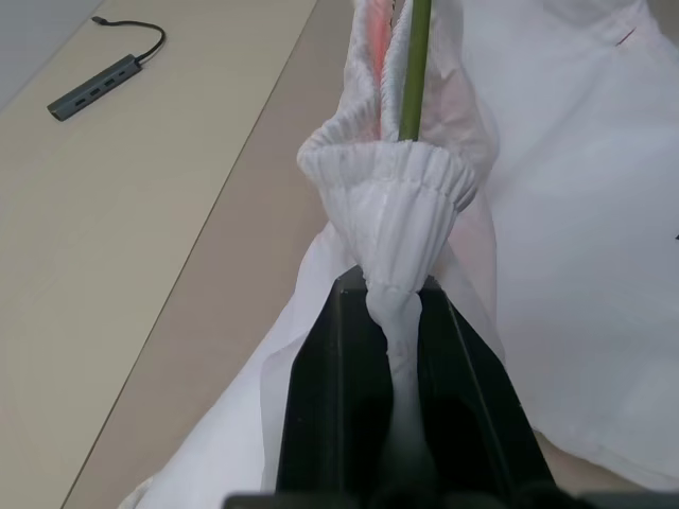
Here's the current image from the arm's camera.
The depth of pixel [102, 92] exceeds that of pixel [568, 32] by 6.0 inches.
Of pixel [210, 344] and pixel [23, 277], the one in front from the camera's view is pixel [210, 344].
Behind pixel [367, 263], at a greater camera distance, sits pixel [174, 345], by 8.0 inches.
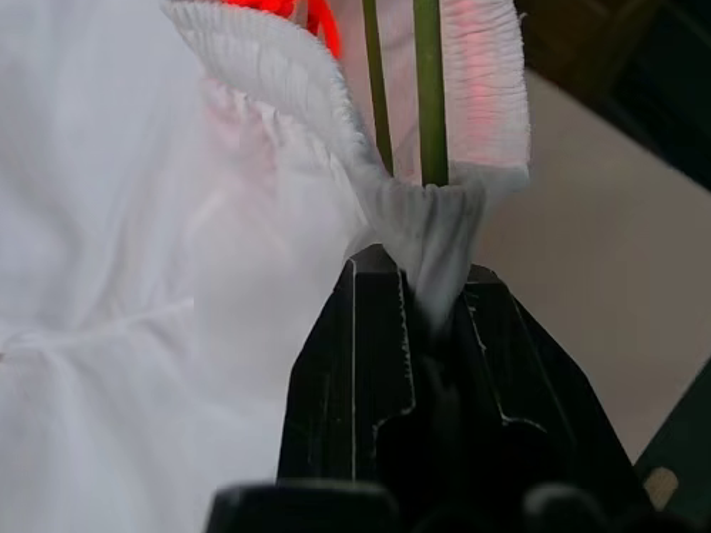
The depth of pixel [46, 416] exceeds that of pixel [369, 188] by 6.2 inches.
Of pixel [19, 16] and pixel [81, 295], the one in front from the camera's view is pixel [81, 295].
Behind pixel [379, 358], at a greater camera distance, sits pixel [54, 30], by 11.1 inches.
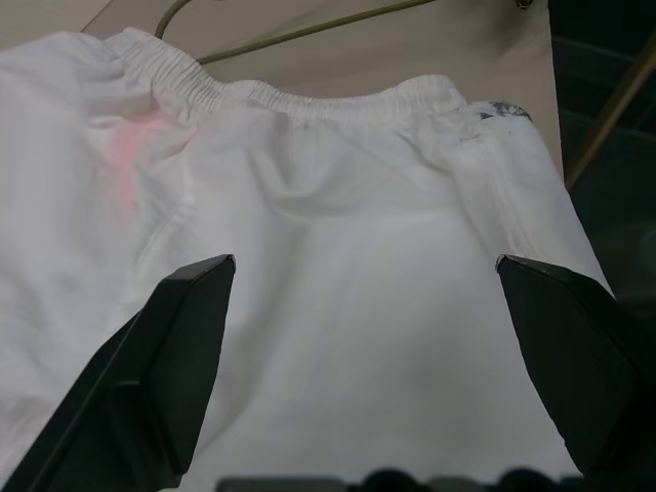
Of pixel [482, 201] and pixel [328, 393], the one in front from the camera's view is pixel [328, 393].
Behind pixel [483, 251], at a greater camera distance, sits pixel [517, 14], by 5.2 inches.
